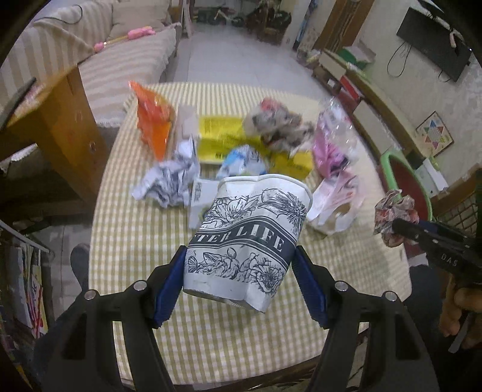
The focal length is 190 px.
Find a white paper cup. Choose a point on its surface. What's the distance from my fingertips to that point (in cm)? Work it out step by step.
Where the fingertips would meet: at (240, 251), depth: about 13.1 cm
White paper cup: at (250, 229), depth: about 9.5 cm
Ahead = object depth - fingertip depth = 9.5 - 13.1 = -3.6 cm
Right of the fingertips: about 0.5 cm
Down from the fingertips: about -2.1 cm
Distance = sqrt(ahead^2 + right^2 + down^2) = sqrt((-3.6)^2 + 0.5^2 + (-2.1)^2) = 4.2 cm
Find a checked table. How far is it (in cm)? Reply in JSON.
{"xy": [136, 241], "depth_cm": 19.2}
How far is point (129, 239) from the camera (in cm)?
19.2
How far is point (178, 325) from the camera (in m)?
0.161
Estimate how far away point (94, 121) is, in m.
0.214
